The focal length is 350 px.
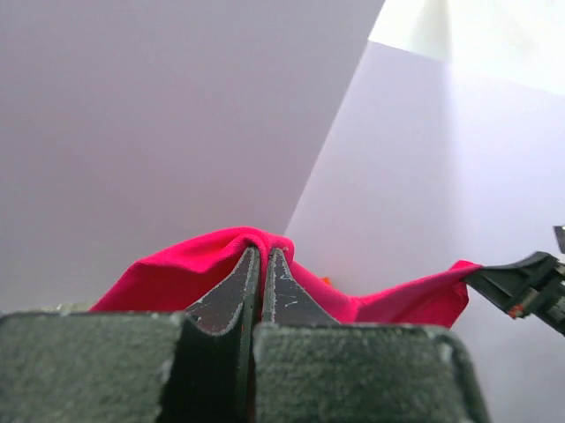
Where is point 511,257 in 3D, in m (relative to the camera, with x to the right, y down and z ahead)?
(0.504, 0.097, 0.749)

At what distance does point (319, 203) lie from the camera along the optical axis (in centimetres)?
114.0

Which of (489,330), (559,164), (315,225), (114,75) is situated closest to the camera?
(114,75)

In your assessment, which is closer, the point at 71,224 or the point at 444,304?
the point at 444,304

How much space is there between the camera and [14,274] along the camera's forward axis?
29.06 inches

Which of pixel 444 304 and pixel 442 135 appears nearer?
pixel 444 304

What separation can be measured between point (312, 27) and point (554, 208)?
27.50 inches

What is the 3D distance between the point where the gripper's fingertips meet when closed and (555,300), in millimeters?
490

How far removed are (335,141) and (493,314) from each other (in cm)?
64.0

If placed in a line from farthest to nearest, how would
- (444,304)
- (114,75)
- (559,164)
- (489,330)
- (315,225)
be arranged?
(315,225)
(489,330)
(559,164)
(114,75)
(444,304)

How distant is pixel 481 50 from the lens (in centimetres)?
82.3

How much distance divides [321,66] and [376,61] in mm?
173

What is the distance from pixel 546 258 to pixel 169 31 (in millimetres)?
754

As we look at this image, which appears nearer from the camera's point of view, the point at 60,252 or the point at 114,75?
the point at 114,75

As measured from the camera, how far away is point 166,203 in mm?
883

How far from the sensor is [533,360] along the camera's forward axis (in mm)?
706

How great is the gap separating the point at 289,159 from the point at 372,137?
25.8 centimetres

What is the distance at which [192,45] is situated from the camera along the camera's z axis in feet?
2.38

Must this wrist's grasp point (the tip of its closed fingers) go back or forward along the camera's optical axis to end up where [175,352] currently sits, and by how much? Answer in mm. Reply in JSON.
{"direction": "back", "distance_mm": 113}

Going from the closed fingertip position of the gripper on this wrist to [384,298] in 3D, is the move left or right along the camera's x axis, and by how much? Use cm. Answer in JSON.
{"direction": "right", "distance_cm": 13.6}

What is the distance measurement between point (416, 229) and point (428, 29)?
0.53 meters

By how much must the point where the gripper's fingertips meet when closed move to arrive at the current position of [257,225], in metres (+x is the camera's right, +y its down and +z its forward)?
(-0.073, 0.020, 0.993)

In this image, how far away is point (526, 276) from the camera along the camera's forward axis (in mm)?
475

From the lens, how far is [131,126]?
73.4 centimetres

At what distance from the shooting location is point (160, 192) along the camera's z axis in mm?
857

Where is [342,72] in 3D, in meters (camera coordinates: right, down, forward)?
(0.182, -0.422, 1.028)

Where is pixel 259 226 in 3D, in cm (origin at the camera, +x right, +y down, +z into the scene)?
(-7.3, 4.1, 114.9)
